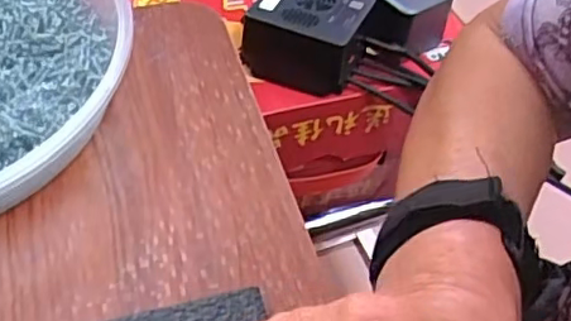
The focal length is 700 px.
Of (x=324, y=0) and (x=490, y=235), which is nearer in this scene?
(x=490, y=235)

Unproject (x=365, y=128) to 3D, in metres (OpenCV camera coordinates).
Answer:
(0.061, -0.025, 0.532)

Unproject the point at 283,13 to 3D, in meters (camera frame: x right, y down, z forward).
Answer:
(-0.001, -0.103, 0.486)

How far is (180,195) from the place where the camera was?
0.35 metres

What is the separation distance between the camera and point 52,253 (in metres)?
0.33

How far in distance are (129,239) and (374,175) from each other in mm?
288

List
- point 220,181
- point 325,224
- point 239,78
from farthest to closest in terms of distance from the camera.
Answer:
point 325,224
point 239,78
point 220,181

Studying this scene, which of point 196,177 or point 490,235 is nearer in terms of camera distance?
point 490,235

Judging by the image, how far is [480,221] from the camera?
25.6 cm

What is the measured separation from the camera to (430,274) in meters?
0.24

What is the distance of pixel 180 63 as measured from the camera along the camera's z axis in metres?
0.41

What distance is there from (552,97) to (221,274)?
0.564 feet

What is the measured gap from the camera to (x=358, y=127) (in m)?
0.53

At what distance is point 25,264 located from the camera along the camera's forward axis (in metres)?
0.32

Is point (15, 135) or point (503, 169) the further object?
point (15, 135)

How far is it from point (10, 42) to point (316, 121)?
22.0 centimetres

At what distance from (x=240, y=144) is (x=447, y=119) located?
11.7 cm

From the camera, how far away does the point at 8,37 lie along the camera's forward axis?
0.38m

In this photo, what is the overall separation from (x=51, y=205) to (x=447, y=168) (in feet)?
0.62

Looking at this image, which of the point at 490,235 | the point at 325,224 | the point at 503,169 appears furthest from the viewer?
the point at 325,224

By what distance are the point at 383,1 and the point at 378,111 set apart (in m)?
0.08

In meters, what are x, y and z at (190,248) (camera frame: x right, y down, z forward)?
(-0.044, 0.041, 0.328)

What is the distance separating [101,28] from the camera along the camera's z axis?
15.86 inches
